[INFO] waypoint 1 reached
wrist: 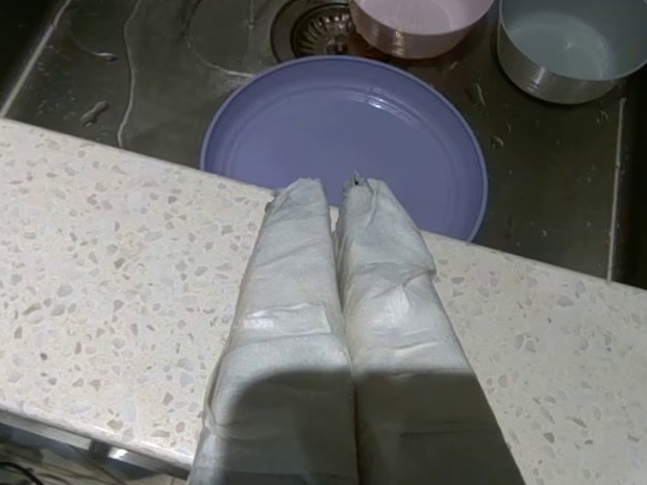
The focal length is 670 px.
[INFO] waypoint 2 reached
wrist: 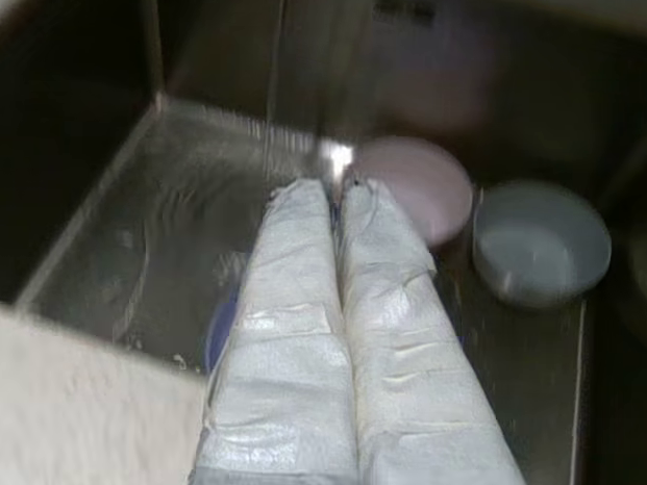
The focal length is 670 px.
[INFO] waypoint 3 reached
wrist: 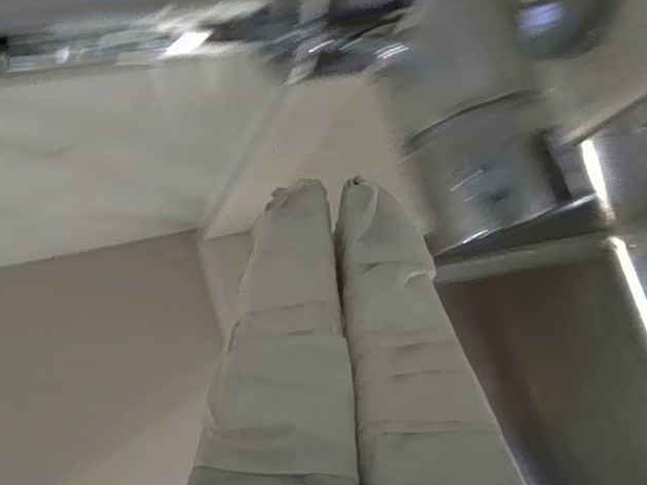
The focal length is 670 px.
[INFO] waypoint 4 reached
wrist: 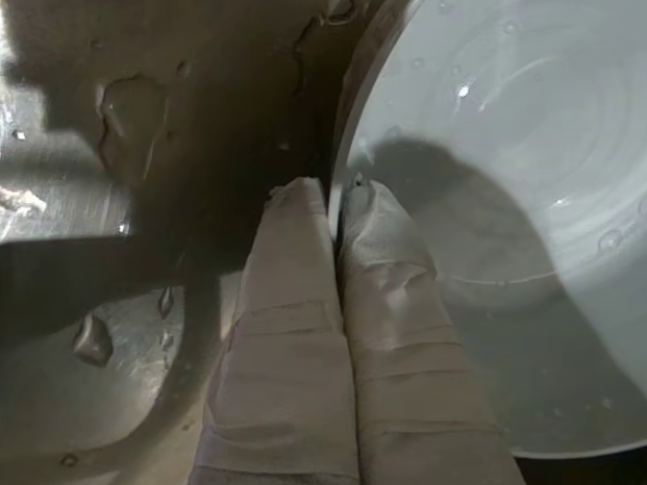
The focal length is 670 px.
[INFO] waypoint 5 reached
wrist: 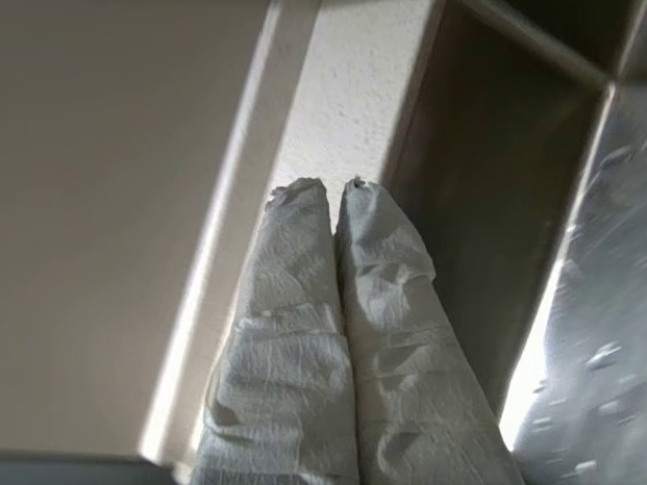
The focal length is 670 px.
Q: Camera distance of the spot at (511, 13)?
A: Maybe 55 cm.
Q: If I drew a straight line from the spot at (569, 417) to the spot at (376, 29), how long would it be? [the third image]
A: About 38 cm apart.
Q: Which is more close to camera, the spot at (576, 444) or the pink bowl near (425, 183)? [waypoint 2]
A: The spot at (576, 444), it seems.
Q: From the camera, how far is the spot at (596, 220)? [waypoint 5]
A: The spot at (596, 220) sits about 62 cm away.
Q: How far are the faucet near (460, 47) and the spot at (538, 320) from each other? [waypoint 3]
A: Approximately 35 cm.
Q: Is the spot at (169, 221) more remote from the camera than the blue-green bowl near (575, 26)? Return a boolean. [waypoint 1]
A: False
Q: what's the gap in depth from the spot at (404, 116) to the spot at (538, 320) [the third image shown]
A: I'd say 29 cm.
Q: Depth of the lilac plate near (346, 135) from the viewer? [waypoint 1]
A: Estimated at 51 cm.
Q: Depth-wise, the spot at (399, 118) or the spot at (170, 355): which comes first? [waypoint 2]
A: Should be the spot at (170, 355).
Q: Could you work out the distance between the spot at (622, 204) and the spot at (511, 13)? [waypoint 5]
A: Estimated: 19 cm.
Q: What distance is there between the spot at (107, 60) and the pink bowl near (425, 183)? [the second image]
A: About 32 cm apart.
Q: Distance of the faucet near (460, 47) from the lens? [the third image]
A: 20 cm from the camera.
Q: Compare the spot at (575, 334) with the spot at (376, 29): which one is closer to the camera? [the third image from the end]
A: the spot at (376, 29)
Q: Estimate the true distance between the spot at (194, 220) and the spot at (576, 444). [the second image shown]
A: Close to 38 cm.
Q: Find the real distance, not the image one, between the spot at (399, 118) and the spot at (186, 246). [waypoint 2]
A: roughly 24 cm
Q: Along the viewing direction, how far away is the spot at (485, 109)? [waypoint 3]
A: Looks like 19 cm.
